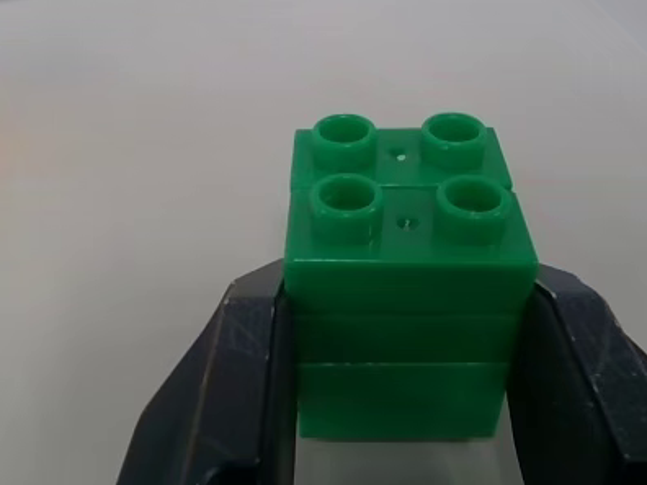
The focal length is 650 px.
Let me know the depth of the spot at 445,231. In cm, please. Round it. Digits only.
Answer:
8
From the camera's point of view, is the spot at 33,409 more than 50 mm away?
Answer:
Yes.
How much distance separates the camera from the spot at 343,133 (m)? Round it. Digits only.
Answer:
0.10
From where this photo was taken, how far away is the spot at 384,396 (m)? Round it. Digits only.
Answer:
0.10
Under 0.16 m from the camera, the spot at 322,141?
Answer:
Yes.
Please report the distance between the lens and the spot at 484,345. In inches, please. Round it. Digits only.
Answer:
3
